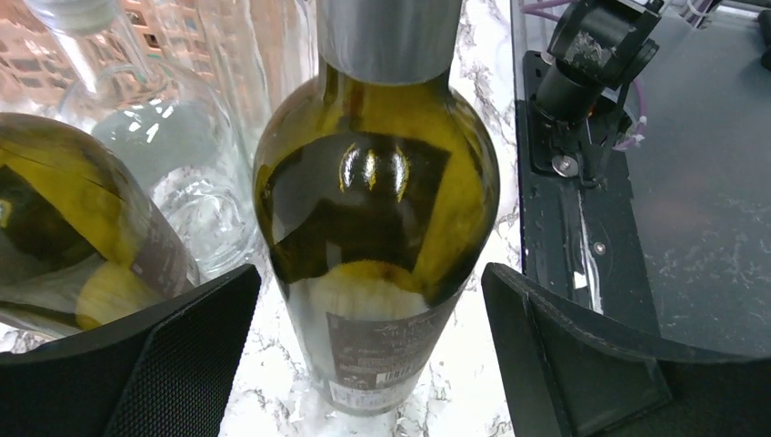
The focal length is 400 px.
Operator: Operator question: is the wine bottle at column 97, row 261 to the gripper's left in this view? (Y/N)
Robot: Y
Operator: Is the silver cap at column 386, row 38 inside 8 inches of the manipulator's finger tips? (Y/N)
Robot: Y
